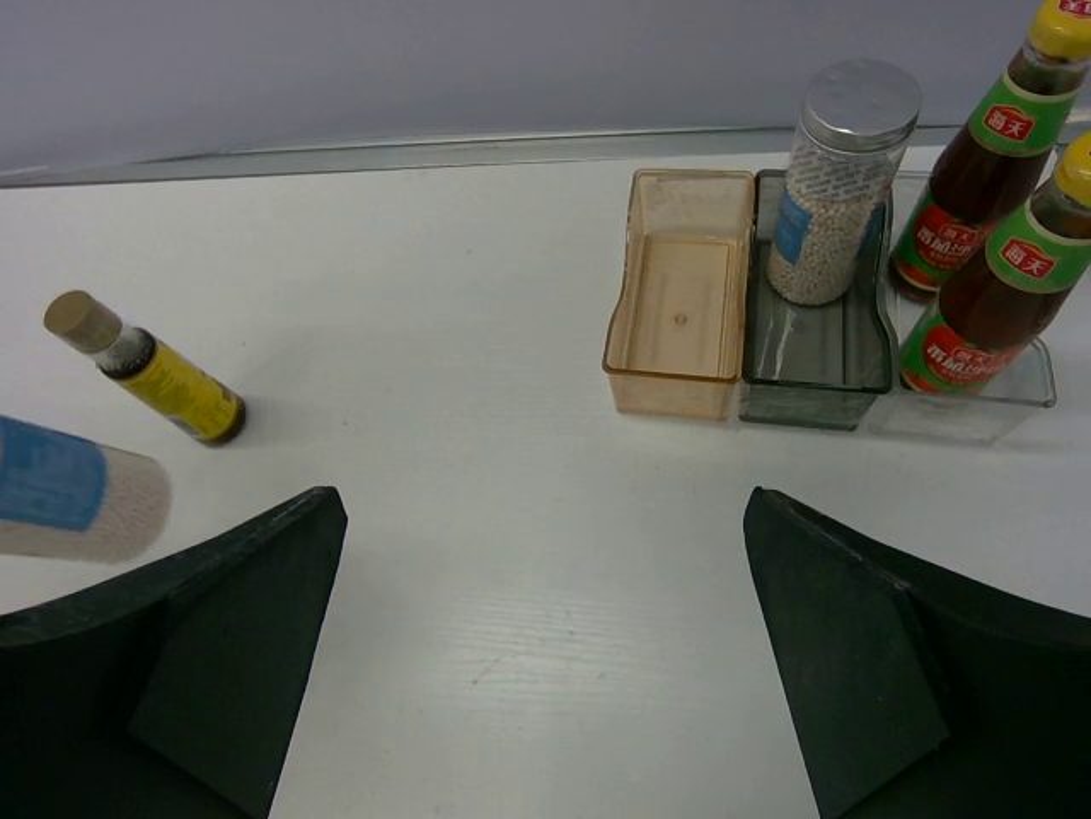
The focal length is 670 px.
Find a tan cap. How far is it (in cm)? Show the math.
Position in the image: (89, 325)
Opposite edges: (68, 342), (97, 302)
Size in pixels = sqrt((97 - 68)^2 + (342 - 302)^2) = 49 px
True size: about 2.7 cm
Distance from the camera = focal length * true size / size in pixels = 670 * 2.7 / 49 = 36.9 cm
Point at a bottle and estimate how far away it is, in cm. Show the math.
Position in the image: (1013, 285)
Opposite edges: (984, 247), (1056, 312)
Size in pixels = sqrt((1056 - 984)^2 + (312 - 247)^2) = 97 px
True size: about 4.6 cm
Distance from the camera = focal length * true size / size in pixels = 670 * 4.6 / 97 = 31.8 cm
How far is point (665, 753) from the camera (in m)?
0.361
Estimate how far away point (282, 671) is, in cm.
11.6
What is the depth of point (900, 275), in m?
0.439
